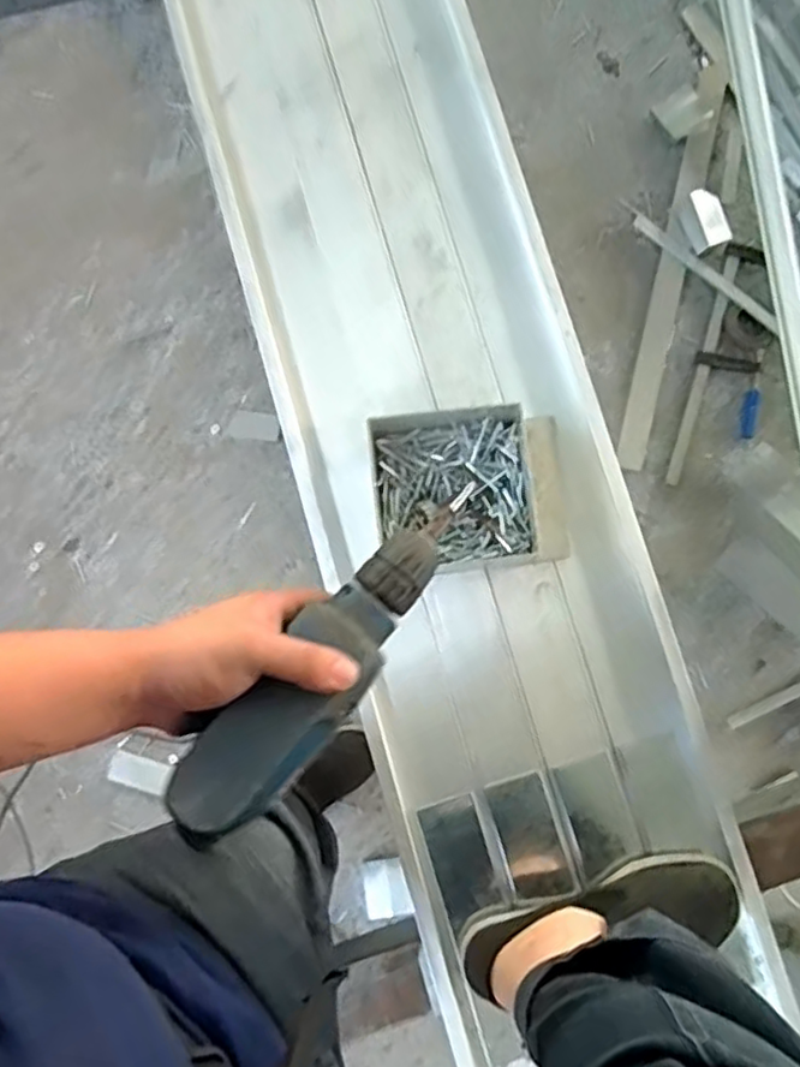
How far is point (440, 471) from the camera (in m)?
0.714
